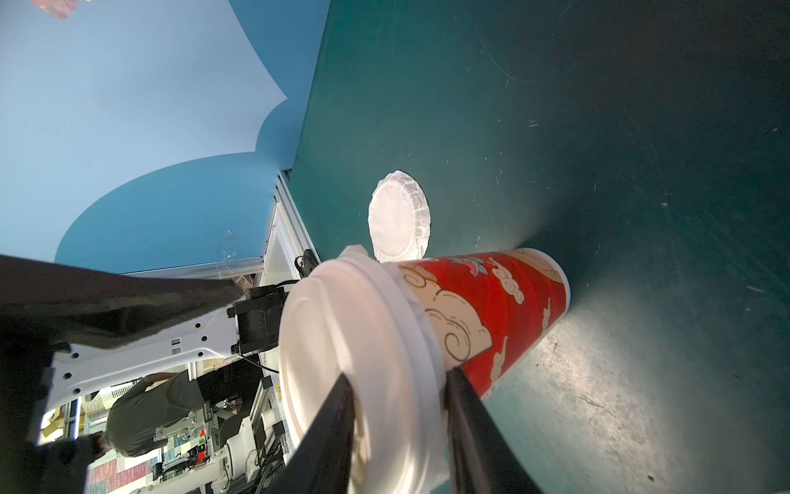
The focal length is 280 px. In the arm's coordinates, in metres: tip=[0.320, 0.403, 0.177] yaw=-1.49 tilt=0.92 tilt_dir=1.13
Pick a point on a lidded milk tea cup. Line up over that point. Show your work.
Lidded milk tea cup: at (504, 307)
Going straight down, the gripper lands at: (553, 306)
Offset right in the image ≈ 0.008 m (as if seen from straight overhead; perspective puts the point's pixel left of the landing spot)
Offset up in the image ≈ 0.018 m
Image right, in the arm's axes = (cos(yaw), sin(yaw)) = (cos(-1.49), sin(-1.49)) = (0.081, -0.997)
Image up, in the arm's axes = (-sin(yaw), cos(yaw)) = (0.997, 0.081)
Move = offset right × image right + offset up × image up = 0.008 × (0.081, -0.997) + 0.018 × (0.997, 0.081) = (0.019, -0.007) m
Target = tip + move = (0.320, 0.403) + (0.019, -0.007) = (0.339, 0.396) m
Distance to move = √(0.019² + (-0.007)²) = 0.02025 m
Already lined up (within 0.02 m)? 0.02025 ≥ 0.02, so no
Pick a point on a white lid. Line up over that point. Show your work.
White lid: at (332, 334)
Going straight down, the gripper lands at: (553, 306)
Offset right in the image ≈ -0.008 m
Offset up in the image ≈ 0.022 m (as if seen from straight overhead; perspective puts the point's pixel below the landing spot)
Image right, in the arm's axes = (cos(yaw), sin(yaw)) = (cos(-1.49), sin(-1.49)) = (0.081, -0.997)
Image up, in the arm's axes = (-sin(yaw), cos(yaw)) = (0.997, 0.081)
Move = offset right × image right + offset up × image up = -0.008 × (0.081, -0.997) + 0.022 × (0.997, 0.081) = (0.021, 0.010) m
Target = tip + move = (0.320, 0.403) + (0.021, 0.010) = (0.341, 0.413) m
Distance to move = √(0.021² + 0.010²) = 0.023 m
Already lined up (within 0.02 m)? 0.023 ≥ 0.02, so no
